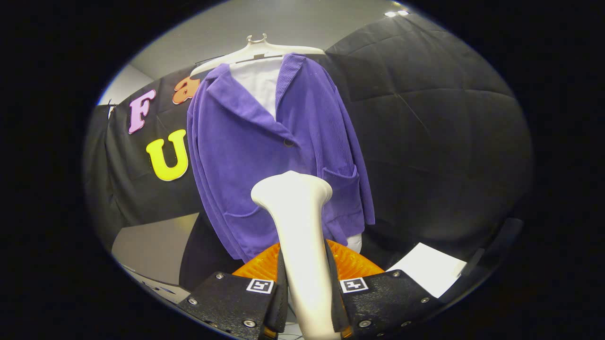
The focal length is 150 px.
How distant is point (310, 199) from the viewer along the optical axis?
14.6cm

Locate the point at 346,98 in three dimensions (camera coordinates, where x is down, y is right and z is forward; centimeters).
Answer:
(-49.3, 22.1, 74.1)

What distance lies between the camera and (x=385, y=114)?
57.7 centimetres

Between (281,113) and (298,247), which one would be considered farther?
(281,113)

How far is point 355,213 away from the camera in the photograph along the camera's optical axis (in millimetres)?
353

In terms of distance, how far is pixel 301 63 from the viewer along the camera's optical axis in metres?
0.248

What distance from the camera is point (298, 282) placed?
0.086 m

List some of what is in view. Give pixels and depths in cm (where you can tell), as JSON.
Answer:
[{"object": "white hanger", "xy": [258, 49]}, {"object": "white garment steamer", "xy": [298, 226], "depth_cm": 12.5}, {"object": "purple jacket", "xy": [264, 155], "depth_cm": 28.3}, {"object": "white shirt", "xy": [260, 82], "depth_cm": 26.4}]

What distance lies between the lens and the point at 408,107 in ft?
1.529

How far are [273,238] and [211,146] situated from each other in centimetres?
25.1

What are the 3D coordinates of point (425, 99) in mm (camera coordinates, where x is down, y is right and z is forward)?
(-334, 447, 382)

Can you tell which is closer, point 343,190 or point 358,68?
point 343,190

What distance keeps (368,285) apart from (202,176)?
0.326 metres

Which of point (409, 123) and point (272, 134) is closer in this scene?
point (272, 134)

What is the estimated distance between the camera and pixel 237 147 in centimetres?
26.7

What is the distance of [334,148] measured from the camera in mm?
319

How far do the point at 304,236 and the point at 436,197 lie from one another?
2.099 ft

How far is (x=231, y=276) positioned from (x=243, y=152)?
25.0 centimetres
